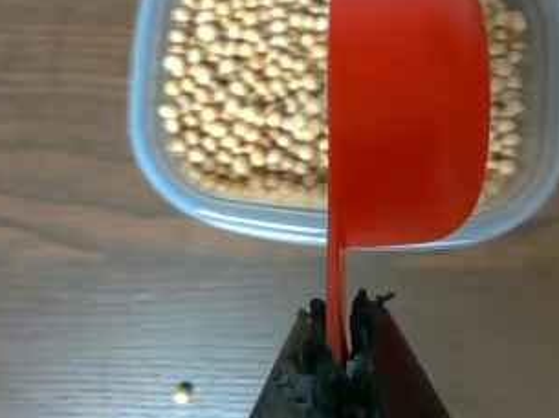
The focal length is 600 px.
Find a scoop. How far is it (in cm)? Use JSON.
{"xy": [407, 30], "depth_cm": 10.3}
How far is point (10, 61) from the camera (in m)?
0.291
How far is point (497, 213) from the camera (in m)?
0.213
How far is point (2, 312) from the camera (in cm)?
28.2
